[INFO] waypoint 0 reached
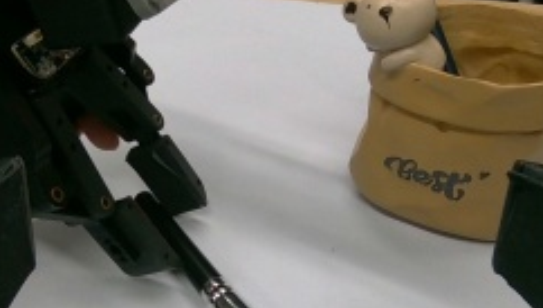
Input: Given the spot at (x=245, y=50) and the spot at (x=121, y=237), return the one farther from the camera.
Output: The spot at (x=245, y=50).
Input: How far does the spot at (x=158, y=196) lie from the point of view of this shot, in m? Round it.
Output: Approx. 0.23 m.
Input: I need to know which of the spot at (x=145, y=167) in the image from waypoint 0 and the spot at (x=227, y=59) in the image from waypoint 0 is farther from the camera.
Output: The spot at (x=227, y=59) in the image from waypoint 0.
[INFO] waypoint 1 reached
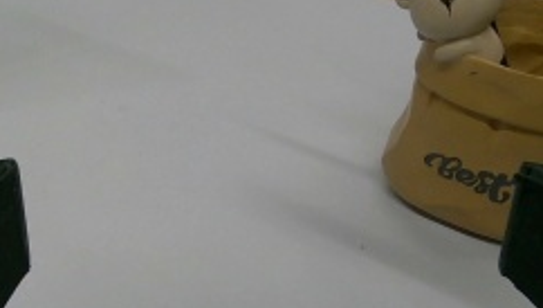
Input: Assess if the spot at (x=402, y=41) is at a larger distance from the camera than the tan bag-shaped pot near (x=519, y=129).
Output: Yes.
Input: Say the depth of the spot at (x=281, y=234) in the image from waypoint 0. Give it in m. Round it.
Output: Approx. 0.23 m.
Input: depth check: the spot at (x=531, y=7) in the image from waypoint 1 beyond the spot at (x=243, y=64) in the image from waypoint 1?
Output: No.
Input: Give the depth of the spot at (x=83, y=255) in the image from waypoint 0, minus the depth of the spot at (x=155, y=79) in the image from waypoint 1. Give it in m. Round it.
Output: -0.10 m.
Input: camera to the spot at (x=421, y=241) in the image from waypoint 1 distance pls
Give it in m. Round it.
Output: Approx. 0.21 m.
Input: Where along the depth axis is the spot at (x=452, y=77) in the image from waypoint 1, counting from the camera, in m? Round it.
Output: Approx. 0.18 m.
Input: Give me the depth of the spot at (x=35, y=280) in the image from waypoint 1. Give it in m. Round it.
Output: Approx. 0.19 m.
